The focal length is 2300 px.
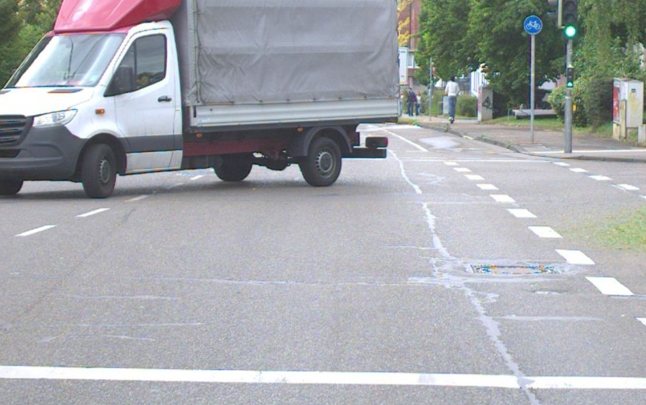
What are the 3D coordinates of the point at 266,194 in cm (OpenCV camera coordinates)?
(-73, -10, 2968)

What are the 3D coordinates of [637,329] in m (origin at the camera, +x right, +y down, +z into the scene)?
(2.11, 0.85, 15.42)

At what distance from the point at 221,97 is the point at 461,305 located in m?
14.3

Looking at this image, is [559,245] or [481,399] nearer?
[481,399]

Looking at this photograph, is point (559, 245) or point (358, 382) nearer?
point (358, 382)

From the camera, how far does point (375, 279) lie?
18.6 m

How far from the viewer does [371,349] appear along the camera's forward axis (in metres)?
14.0

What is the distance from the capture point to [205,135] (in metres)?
30.6

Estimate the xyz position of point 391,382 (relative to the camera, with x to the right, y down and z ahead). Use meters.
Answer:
(0.37, 0.96, 12.46)

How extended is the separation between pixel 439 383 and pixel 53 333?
304cm

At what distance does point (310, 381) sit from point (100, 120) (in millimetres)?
17323

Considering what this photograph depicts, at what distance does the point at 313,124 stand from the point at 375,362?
18807 mm

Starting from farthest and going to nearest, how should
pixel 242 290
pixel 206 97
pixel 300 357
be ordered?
pixel 206 97 → pixel 242 290 → pixel 300 357

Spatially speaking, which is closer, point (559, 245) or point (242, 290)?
point (242, 290)

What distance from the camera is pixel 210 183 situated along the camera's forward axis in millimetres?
32689

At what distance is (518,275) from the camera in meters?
19.5

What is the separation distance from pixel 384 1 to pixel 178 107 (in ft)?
14.1

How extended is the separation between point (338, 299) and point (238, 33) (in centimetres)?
1432

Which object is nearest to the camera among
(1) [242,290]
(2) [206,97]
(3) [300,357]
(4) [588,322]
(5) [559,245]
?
(3) [300,357]

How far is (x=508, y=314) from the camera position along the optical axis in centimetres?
1632

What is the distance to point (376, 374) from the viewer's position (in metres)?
12.7

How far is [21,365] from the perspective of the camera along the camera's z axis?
12.9 meters

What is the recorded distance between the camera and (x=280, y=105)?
31587 mm
